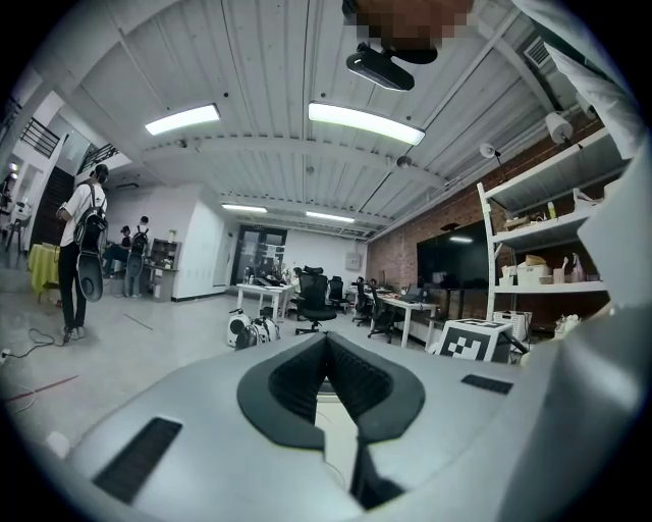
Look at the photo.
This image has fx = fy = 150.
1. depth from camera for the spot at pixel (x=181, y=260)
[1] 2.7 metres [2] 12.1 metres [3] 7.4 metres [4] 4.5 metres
[1] 2.7 metres
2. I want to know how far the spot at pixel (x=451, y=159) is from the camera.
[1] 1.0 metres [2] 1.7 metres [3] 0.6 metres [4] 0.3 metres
[2] 1.7 metres
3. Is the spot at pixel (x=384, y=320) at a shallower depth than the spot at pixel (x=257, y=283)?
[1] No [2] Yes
[1] No
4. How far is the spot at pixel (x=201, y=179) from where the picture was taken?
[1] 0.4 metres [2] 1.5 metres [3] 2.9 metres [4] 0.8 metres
[3] 2.9 metres
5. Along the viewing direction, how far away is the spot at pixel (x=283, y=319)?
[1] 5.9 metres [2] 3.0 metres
[2] 3.0 metres
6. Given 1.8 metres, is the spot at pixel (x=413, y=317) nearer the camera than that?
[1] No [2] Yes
[1] No
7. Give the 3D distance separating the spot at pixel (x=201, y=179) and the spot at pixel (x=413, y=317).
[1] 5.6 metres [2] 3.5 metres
[1] 5.6 metres
